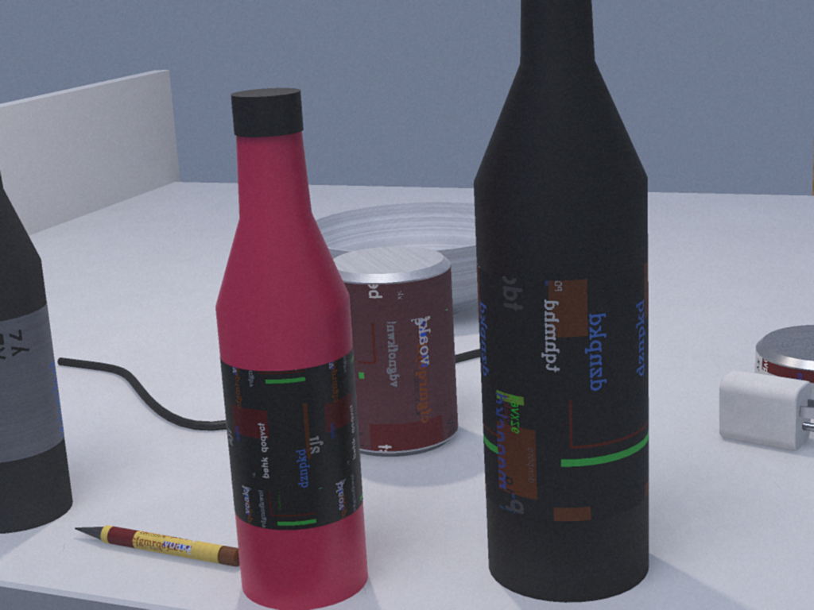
The vector from the charger near (765, 409) to the pen near (164, 544) has a length of 34.0cm.
From the viewpoint of this photo, the pen near (164, 544) is 66.6cm away.
From where the picture was taken, the point at (424, 256) is about 78.4cm away.
